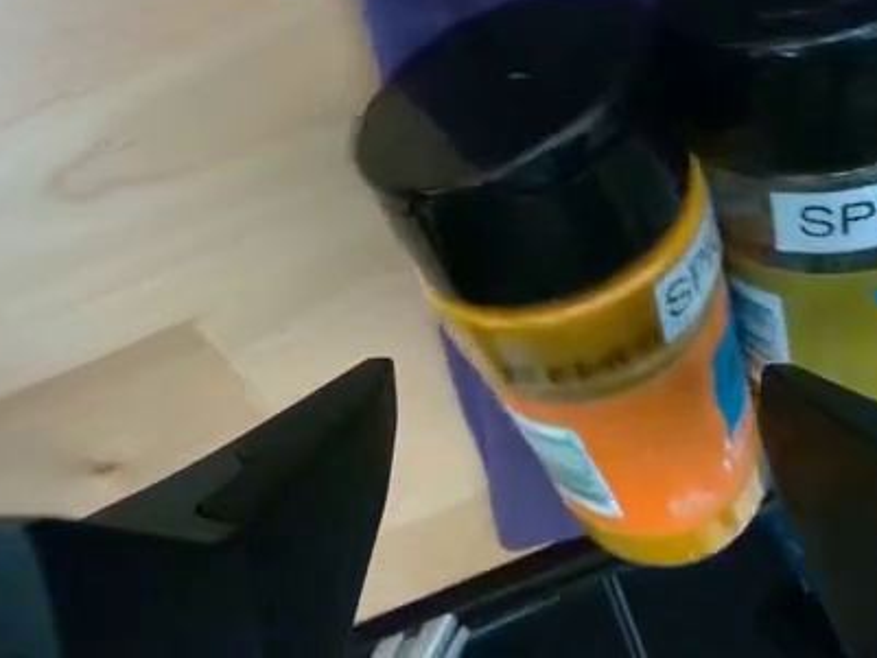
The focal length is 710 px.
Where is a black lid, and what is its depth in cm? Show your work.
Location: (525, 184)
Edge pixels: (389, 212), (639, 108)
Size in pixels = √((639 − 389)² + (212 − 108)²) = 271 px
Actual size ≈ 3.4 cm
Depth = focal length × actual size / size in pixels = 710 × 3.4 / 271 = 8.9 cm
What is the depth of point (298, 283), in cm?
14.5
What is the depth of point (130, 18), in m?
0.11
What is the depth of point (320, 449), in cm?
7.5
